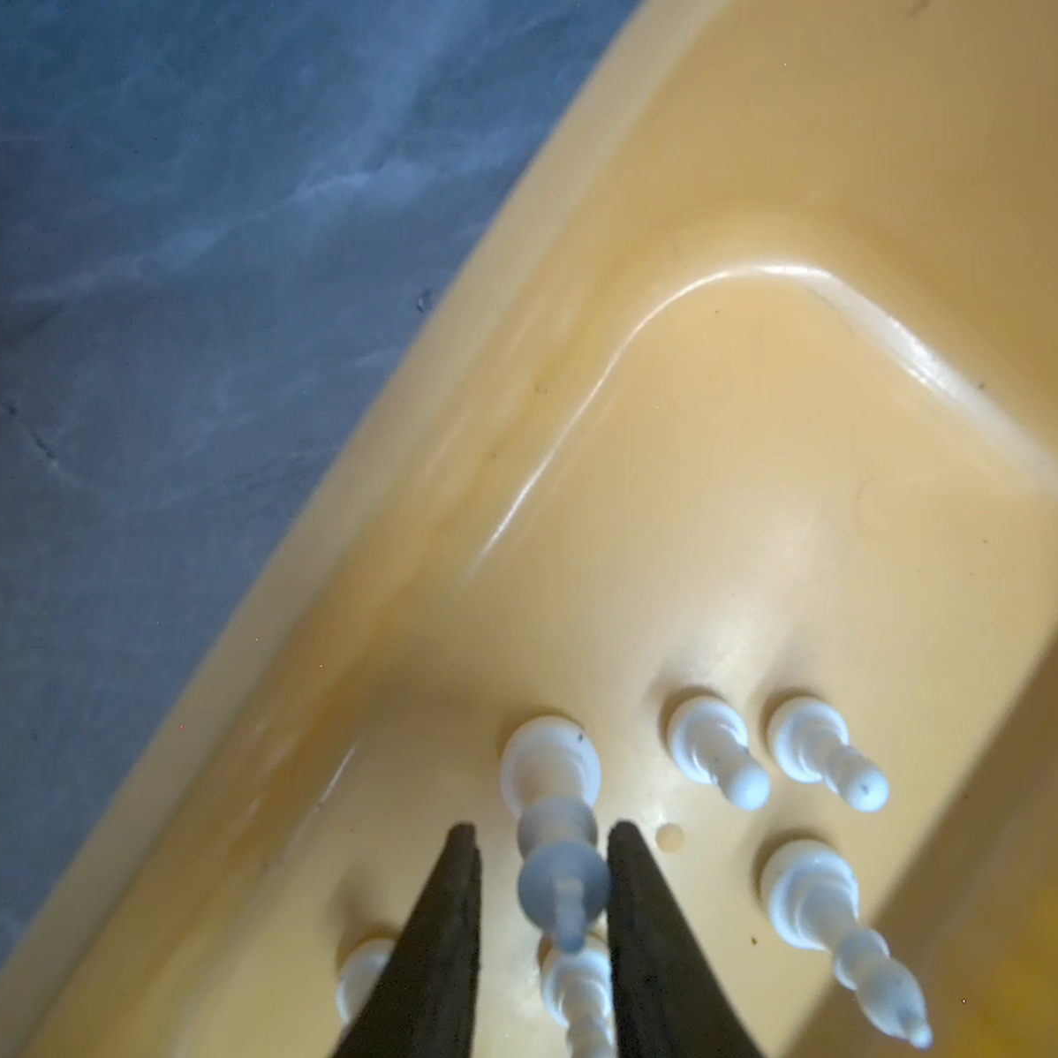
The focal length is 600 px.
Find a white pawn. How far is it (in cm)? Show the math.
Location: (705, 726)
Edges: (683, 771), (747, 743)
Apparent span = √((747 - 683)² + (771 - 743)²) = 70 px
Physical span ≈ 1.4 cm
Distance from the camera = focal length × physical span / apparent span = 600 × 1.4 / 70 = 12.0 cm
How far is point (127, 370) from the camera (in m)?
0.114
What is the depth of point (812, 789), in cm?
12.7
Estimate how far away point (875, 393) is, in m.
0.123
